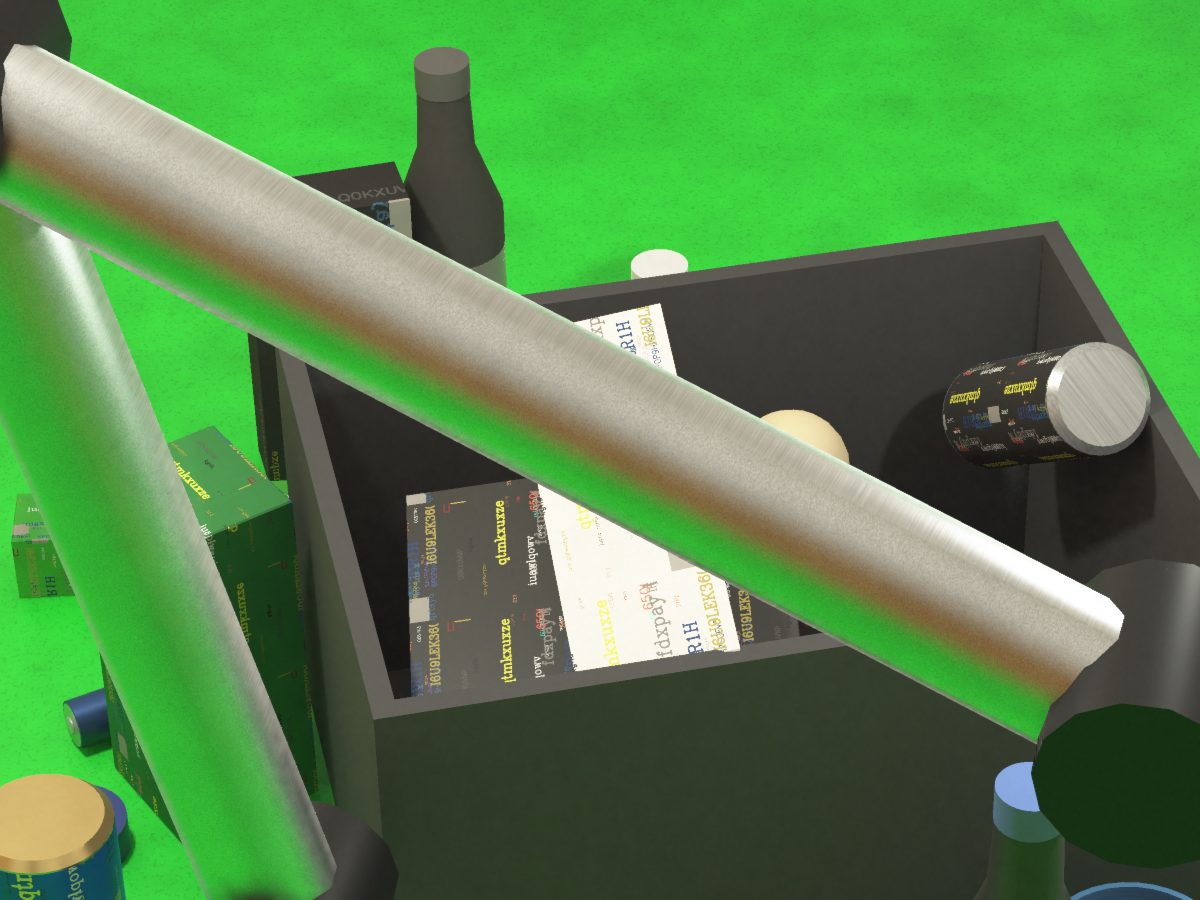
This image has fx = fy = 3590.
From the viewpoint of this photo, the spot at (890, 340) is one hundred eighty-two centimetres away.
The distance separating the can located at (1047, 406) and the spot at (265, 258) is roughly fifty-four centimetres.
Measured from the camera, the farther of the spot at (1021, 534) and the can located at (1047, 406) is the spot at (1021, 534).
The camera depth at the spot at (951, 794) is one hundred sixty-one centimetres.
